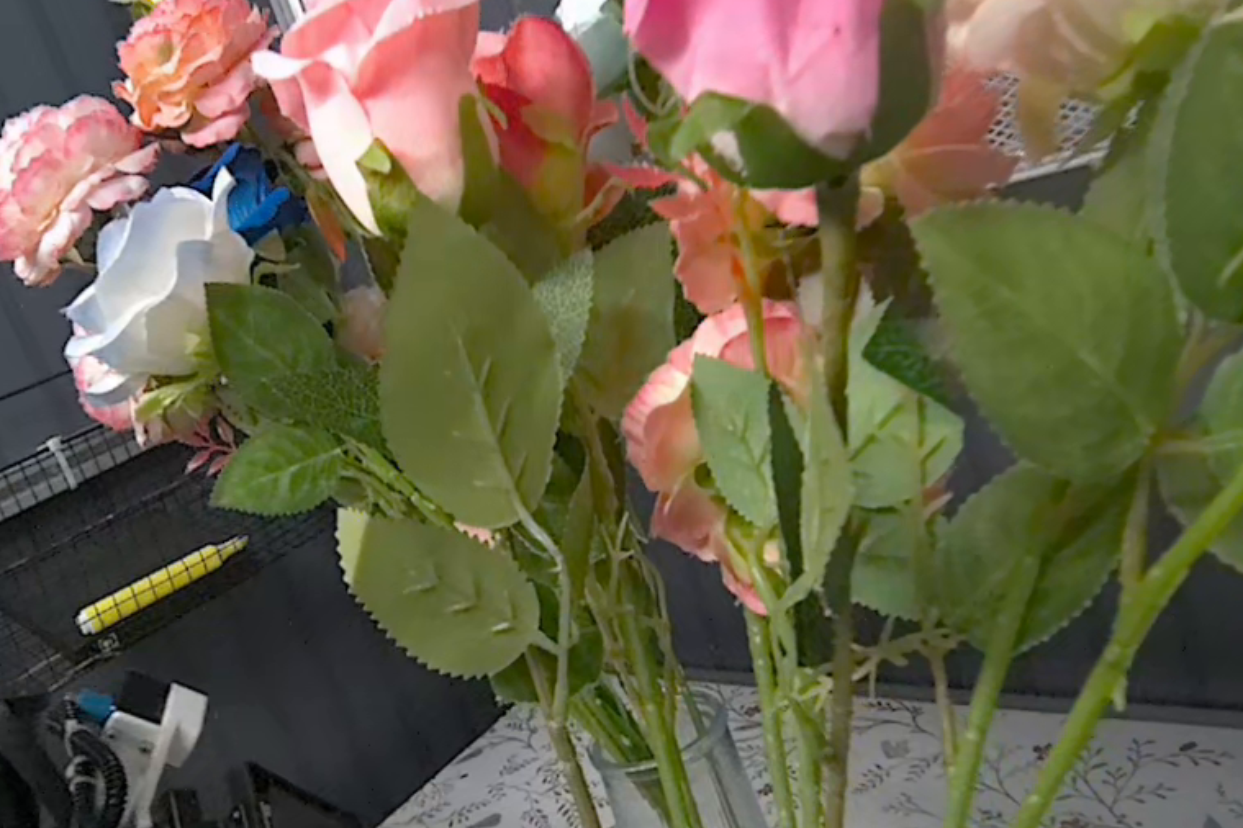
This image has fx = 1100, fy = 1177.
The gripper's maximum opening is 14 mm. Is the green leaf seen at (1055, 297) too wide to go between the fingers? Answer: yep
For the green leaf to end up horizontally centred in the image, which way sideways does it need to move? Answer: left
